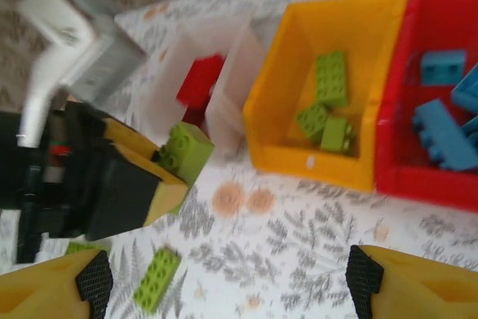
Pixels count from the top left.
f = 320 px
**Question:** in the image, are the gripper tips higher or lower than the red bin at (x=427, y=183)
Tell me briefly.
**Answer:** In the image, the gripper tips appear lower than the red bin at (x=427, y=183).

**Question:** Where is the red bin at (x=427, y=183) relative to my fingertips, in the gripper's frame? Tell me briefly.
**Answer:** Go 14.7 centimetres right, 5.4 centimetres down and 12.5 centimetres forward.

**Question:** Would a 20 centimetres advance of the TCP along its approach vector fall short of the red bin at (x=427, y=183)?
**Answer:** no

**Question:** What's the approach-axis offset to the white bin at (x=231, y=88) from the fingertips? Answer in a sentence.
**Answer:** The forward distance from the fingertips along the tool axis to the white bin at (x=231, y=88) is 27.6 centimetres.

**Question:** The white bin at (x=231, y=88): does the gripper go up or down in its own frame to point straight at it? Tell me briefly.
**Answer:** You'd move down.

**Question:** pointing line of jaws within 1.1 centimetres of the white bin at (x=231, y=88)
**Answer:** no

